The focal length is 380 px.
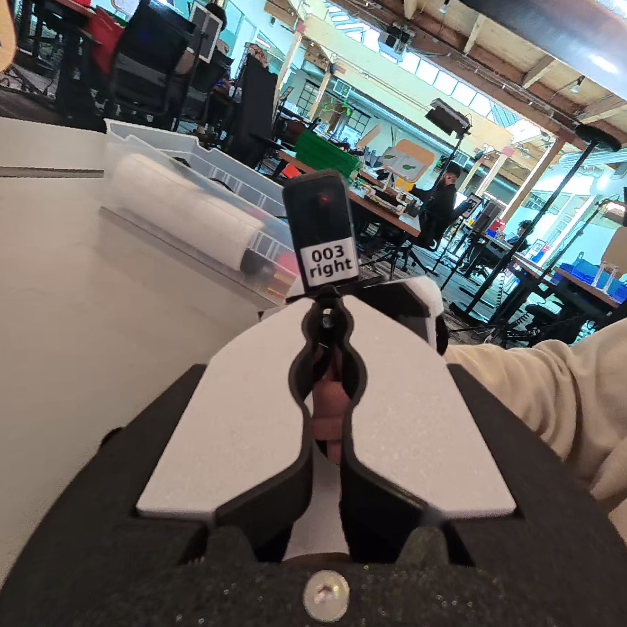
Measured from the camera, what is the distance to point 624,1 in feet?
9.300

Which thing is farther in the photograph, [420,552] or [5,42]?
[5,42]

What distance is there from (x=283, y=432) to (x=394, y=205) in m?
1.807

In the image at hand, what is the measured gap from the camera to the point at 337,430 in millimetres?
254

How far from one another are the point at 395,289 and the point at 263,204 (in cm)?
52.3

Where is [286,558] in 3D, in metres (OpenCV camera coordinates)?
(-0.015, 0.144, 0.217)

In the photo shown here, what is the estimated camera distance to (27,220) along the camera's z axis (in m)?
0.401

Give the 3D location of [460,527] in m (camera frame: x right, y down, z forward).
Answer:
(0.024, 0.034, 0.058)

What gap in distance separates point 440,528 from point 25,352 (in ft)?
0.960

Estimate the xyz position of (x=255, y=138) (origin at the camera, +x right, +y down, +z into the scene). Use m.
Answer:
(-0.292, -0.893, 2.028)

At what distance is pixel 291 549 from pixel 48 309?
0.253m

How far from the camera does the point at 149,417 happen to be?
81 mm

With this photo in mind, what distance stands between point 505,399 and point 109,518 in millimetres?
381

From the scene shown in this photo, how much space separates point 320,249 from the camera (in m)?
0.280

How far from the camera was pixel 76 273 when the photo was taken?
36.3 cm

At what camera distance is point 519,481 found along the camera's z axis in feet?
0.211

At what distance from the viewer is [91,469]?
2.76 inches

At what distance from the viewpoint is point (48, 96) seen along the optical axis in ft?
10.911

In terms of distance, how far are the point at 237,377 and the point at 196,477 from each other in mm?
27
